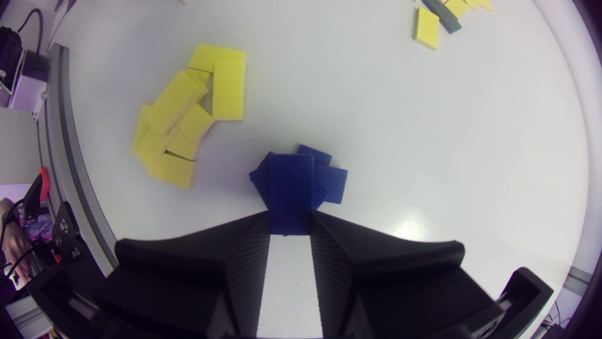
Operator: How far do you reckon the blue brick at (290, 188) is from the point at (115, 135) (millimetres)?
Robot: 170 mm
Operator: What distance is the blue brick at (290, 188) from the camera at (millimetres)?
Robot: 123 mm
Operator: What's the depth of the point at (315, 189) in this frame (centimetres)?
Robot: 14.2 cm
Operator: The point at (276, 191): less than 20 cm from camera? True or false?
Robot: true
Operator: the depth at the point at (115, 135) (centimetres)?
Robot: 14.9 cm
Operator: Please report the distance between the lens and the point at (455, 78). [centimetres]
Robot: 13.4 cm
